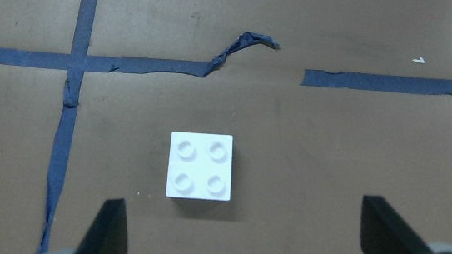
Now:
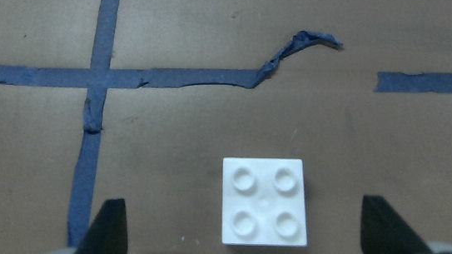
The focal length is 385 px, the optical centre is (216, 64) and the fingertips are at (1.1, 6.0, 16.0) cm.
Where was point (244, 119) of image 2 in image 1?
[194, 102]
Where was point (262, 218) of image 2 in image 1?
[197, 179]
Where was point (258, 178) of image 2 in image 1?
[197, 148]
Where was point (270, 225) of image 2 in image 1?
[203, 184]
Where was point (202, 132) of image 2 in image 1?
[159, 111]
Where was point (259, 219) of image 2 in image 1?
[195, 179]
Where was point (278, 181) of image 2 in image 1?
[212, 152]
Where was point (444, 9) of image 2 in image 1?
[365, 20]
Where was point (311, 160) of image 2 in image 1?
[244, 136]
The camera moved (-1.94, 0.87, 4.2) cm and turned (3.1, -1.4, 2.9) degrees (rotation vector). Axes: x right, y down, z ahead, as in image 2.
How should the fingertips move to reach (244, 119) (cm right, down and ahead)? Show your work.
In image 1: (194, 102)
Lens distortion: small
With the camera's turn undone = (194, 102) rotated by (-3.1, 1.4, -2.9) degrees = (206, 124)
Parallax in x = 206 - 244 = -38 px
Pixels from centre = 206 - 216 = -10 px
Depth = (focal length * move right - pixels from centre * move ahead) / parallax = (385 * (-1.94) - (-10) * 4.2) / (-38) = (-746.9 - (-42)) / (-38) = -704.9 / (-38) = 18.6 cm
Right of the camera = (x - centre x) * depth / focal length = (244 - 216) * 18.6 / 385 = 1.4 cm
Down from the camera = (y - centre y) * depth / focal length = (119 - 64) * 18.6 / 385 = 2.7 cm
From the fingertips = (right, down, depth) - fingertips = (1.4, 2.7, 18.6) - (1.1, 6.0, 16.0) = (0.3, -3.3, 2.6) cm
Between the fingers? no
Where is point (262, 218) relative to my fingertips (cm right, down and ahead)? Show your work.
In image 1: (197, 179)
Lens distortion: small
With the camera's turn undone = (197, 179) rotated by (-3.1, 1.4, -2.9) degrees = (213, 203)
Parallax in x = 213 - 262 = -49 px
Pixels from centre = 213 - 216 = -3 px
Depth = (focal length * move right - pixels from centre * move ahead) / parallax = (385 * (-1.94) - (-3) * 4.2) / (-49) = (-746.9 - (-12.6)) / (-49) = -734.3 / (-49) = 15.0 cm
Right of the camera = (x - centre x) * depth / focal length = (262 - 216) * 15.0 / 385 = 1.8 cm
Down from the camera = (y - centre y) * depth / focal length = (218 - 64) * 15.0 / 385 = 6.0 cm
From the fingertips = (right, down, depth) - fingertips = (1.8, 6.0, 15.0) - (1.1, 6.0, 16.0) = (0.7, 0.0, -1.0) cm
Between the fingers? yes
